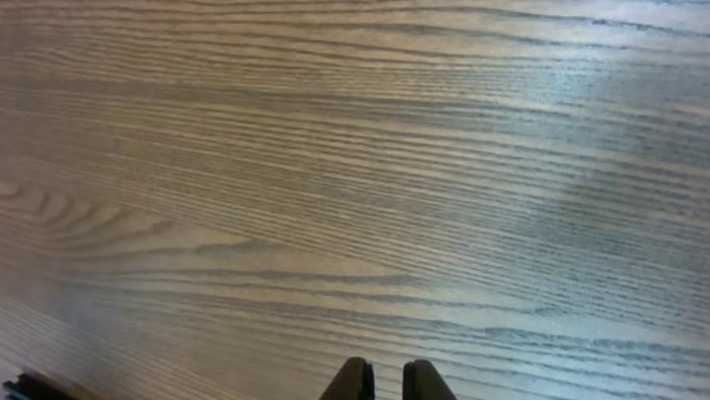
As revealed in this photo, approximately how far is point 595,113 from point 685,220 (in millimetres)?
56

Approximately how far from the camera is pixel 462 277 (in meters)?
0.239

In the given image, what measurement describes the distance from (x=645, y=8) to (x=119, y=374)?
1.488ft

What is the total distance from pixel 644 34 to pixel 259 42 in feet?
0.614

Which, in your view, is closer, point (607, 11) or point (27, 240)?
point (607, 11)

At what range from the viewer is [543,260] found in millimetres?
216

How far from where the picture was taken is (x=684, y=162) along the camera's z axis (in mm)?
180

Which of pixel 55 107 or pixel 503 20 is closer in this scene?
pixel 503 20

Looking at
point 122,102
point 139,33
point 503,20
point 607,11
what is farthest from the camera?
point 122,102

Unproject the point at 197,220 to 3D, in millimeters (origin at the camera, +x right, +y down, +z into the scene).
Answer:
(-104, 13, 325)

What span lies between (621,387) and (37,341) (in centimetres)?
50.8

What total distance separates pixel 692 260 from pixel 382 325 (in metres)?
0.156

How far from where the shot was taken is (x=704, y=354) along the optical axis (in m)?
0.191

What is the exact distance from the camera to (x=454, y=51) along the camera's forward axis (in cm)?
21.5

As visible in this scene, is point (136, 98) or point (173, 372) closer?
point (136, 98)

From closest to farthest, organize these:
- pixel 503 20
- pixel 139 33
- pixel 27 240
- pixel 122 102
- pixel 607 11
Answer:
pixel 607 11, pixel 503 20, pixel 139 33, pixel 122 102, pixel 27 240

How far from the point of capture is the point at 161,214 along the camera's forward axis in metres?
0.342

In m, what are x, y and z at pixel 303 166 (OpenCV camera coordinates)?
(-0.028, -0.018, 0.271)

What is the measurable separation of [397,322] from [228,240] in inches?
4.85

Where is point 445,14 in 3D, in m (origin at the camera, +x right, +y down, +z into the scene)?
(0.041, -0.083, 0.213)

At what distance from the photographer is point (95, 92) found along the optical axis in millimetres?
346

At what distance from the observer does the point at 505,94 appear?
0.683 feet

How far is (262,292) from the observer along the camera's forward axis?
0.311 meters
